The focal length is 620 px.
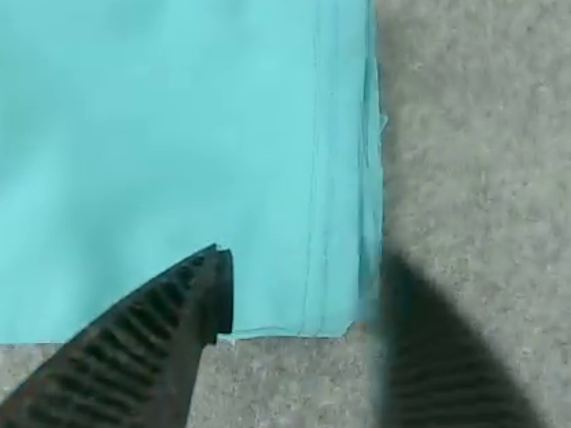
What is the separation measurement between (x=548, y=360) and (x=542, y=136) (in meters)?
0.10

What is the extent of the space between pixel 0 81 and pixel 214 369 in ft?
0.47

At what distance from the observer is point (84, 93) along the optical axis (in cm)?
23.1

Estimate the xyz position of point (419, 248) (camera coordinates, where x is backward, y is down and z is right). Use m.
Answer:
(-0.277, 0.015, 0.059)

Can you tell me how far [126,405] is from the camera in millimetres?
90

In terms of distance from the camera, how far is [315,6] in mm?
234

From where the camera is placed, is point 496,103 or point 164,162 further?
point 496,103

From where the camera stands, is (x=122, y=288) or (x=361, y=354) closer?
(x=122, y=288)

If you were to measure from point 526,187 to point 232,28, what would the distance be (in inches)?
5.86

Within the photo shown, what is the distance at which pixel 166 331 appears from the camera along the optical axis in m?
0.11

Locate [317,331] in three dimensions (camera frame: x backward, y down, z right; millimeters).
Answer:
(-239, 44, 12)

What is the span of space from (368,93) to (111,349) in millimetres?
166

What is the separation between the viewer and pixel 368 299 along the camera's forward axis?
24.5 centimetres

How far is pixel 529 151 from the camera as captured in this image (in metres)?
0.28

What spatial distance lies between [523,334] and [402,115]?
11.3 centimetres

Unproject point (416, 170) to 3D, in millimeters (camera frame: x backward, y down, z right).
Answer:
(-274, -19, 57)

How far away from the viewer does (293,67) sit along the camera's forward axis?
0.24m

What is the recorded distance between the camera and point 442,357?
10.1cm

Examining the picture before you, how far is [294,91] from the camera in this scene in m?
0.24

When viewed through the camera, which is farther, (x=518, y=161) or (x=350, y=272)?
(x=518, y=161)

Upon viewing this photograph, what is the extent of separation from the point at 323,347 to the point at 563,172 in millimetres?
134
